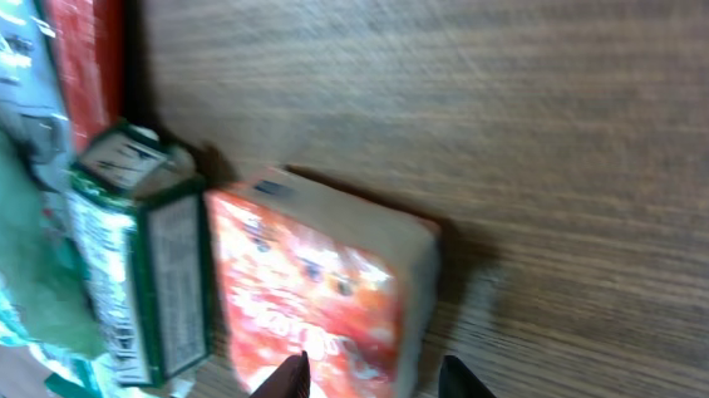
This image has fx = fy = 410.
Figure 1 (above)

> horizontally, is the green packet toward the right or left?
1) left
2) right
1)
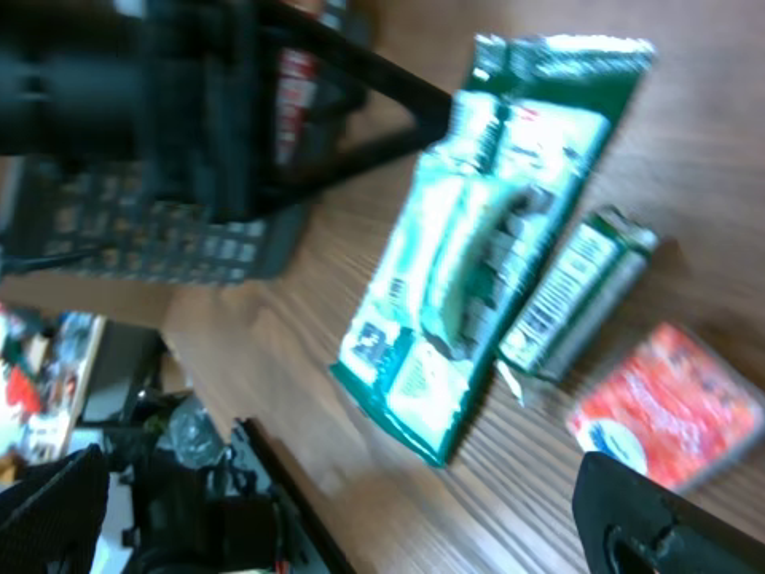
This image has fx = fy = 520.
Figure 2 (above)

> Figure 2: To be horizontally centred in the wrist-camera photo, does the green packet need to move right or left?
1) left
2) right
1)
